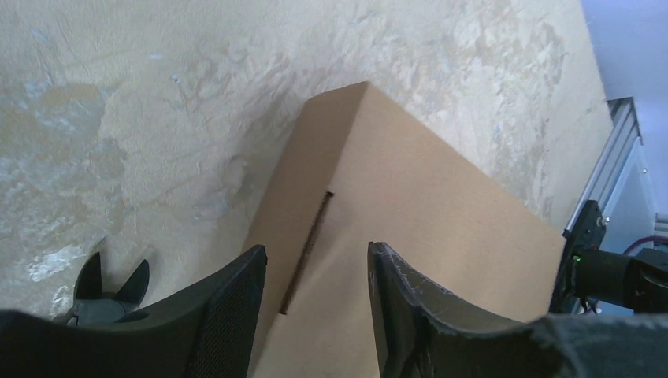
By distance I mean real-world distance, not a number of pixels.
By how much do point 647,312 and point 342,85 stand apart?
1.333 ft

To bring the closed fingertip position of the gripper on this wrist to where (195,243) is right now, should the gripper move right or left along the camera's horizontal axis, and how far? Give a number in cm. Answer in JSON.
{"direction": "left", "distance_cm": 7.2}

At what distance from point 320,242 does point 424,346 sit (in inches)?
3.56

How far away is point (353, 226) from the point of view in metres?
0.17

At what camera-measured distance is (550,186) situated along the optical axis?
41.4cm

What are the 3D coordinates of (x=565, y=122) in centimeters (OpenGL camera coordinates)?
(28.7, 8.8, -42.5)

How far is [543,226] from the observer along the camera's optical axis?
0.927 ft

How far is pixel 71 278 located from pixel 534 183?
16.84 inches

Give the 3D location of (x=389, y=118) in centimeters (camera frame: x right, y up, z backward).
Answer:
(2.6, 3.9, -17.8)

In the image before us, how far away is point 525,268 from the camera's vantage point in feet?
0.89

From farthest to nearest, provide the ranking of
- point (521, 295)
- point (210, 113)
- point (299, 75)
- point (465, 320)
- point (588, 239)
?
point (588, 239) → point (521, 295) → point (299, 75) → point (210, 113) → point (465, 320)

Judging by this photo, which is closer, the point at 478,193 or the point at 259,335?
the point at 259,335

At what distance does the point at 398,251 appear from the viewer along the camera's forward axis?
18.8 centimetres

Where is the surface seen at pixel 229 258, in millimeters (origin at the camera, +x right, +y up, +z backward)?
(-65, -39, -199)

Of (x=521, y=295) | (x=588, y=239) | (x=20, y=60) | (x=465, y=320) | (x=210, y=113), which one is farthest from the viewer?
(x=588, y=239)

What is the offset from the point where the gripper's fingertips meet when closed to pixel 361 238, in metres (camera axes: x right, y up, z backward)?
(0.019, 0.001, -0.024)

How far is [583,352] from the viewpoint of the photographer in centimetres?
3.2

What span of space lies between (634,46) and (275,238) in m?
0.59

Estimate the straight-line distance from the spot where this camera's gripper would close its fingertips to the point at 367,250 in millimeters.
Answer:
35

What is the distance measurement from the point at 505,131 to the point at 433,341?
33.6 cm

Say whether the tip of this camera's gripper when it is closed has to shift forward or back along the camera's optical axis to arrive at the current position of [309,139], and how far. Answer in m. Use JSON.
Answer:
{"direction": "forward", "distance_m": 0.045}

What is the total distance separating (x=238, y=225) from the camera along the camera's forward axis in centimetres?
20.0

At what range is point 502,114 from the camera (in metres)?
0.34

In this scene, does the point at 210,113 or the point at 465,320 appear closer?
the point at 465,320

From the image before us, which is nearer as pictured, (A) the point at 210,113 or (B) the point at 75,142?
(B) the point at 75,142

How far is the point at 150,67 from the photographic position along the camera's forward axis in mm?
168
